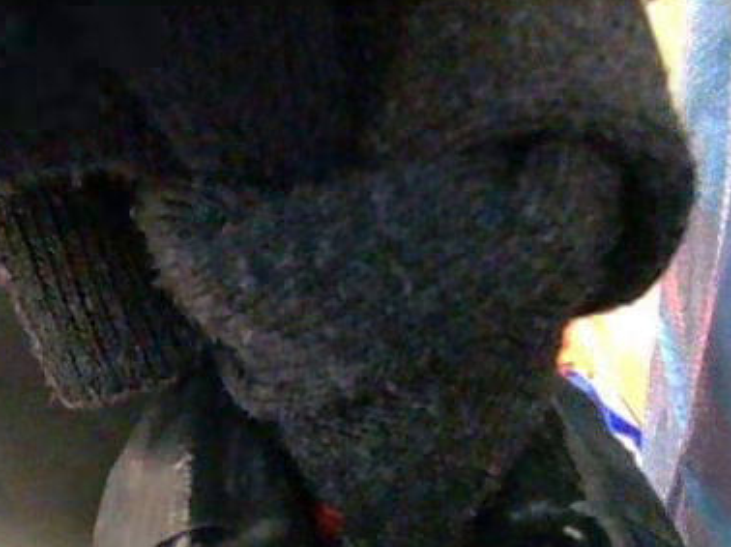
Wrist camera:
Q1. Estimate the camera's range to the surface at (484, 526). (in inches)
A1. 2.4 inches

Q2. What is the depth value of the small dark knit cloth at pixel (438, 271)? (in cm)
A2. 5.4 centimetres

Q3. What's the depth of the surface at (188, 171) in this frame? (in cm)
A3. 5.4 centimetres

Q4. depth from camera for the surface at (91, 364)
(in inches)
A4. 2.8 inches

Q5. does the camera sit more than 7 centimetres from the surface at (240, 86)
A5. no

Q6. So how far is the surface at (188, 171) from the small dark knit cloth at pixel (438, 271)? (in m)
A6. 0.019 metres

